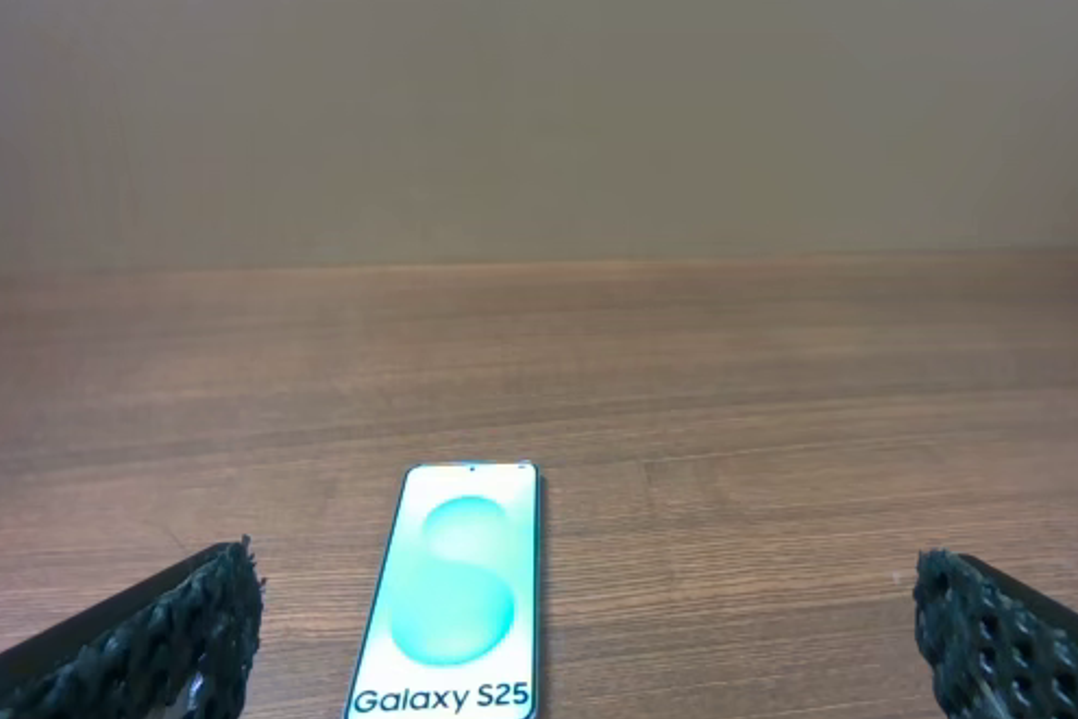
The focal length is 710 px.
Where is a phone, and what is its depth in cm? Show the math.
Position in the image: (449, 650)
Opposite edges: (375, 592), (536, 595)
Apparent size = sqrt((536 - 375)^2 + (595 - 592)^2) = 161 px
True size: about 6.9 cm
Distance = focal length * true size / apparent size = 710 * 6.9 / 161 = 30.4 cm
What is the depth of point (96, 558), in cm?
31.9
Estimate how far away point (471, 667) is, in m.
0.271
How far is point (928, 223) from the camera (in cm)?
66.1
